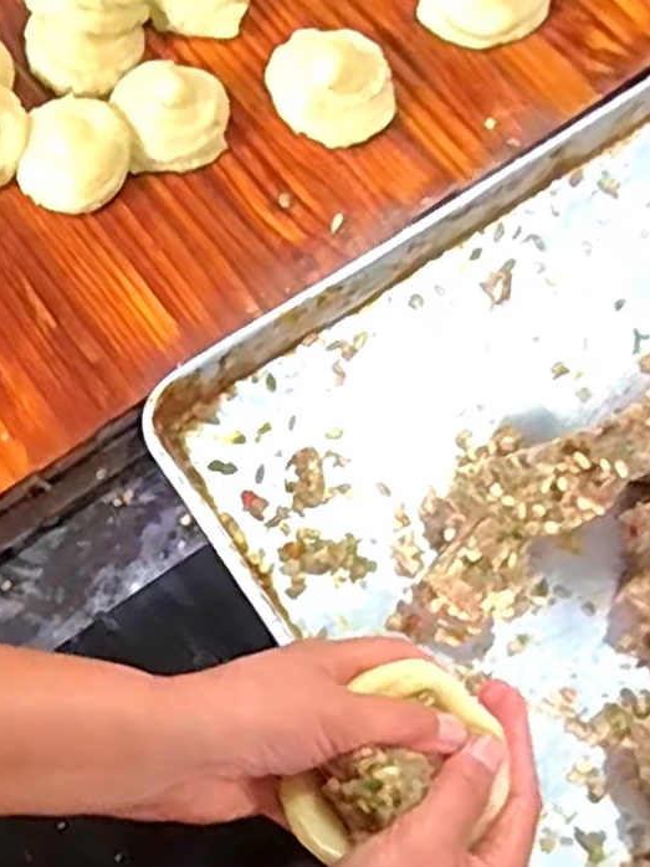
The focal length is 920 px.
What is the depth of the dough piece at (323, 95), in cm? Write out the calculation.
Edge pixels: (266, 88), (394, 89)
Actual size ≈ 8.8 cm
Size in the image = √((394 − 266)² + (89 − 88)²) = 128 px
Distance = focal length × actual size / size in the image = 920 × 8.8 / 128 = 63.3 cm
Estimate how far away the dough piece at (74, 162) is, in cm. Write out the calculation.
Edge pixels: (73, 95), (73, 215)
Actual size ≈ 8.1 cm
Size in the image = 215 − 95 = 120 px
Distance = focal length × actual size / size in the image = 920 × 8.1 / 120 = 62.1 cm
